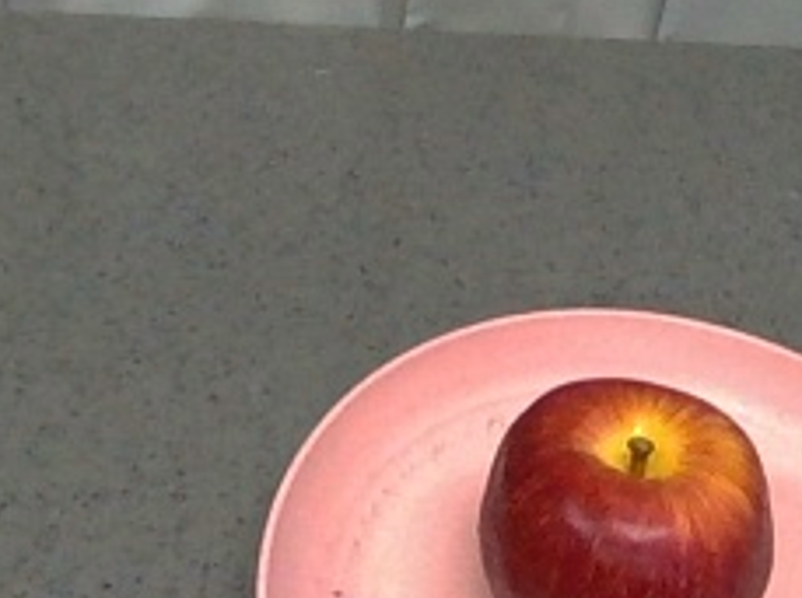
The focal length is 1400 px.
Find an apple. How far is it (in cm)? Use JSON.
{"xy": [621, 512], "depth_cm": 35.2}
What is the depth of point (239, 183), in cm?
59.2
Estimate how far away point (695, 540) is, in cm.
34.9
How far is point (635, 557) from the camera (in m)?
0.35
